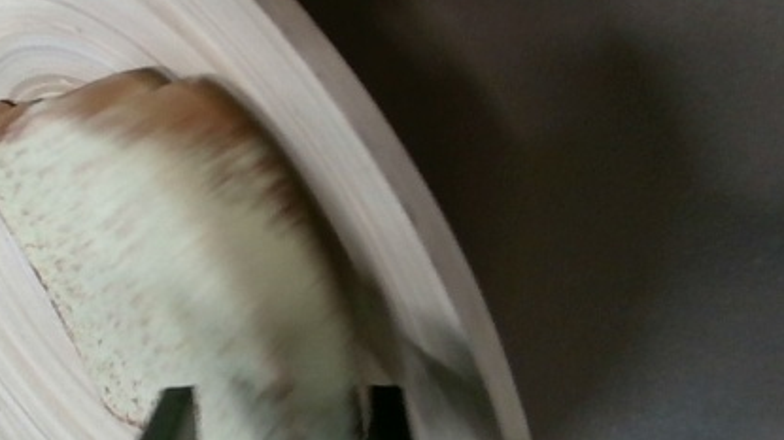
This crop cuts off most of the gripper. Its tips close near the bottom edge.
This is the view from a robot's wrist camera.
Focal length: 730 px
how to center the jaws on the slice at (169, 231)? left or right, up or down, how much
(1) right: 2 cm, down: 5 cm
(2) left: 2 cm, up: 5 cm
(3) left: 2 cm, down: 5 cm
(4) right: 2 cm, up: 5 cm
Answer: (2)
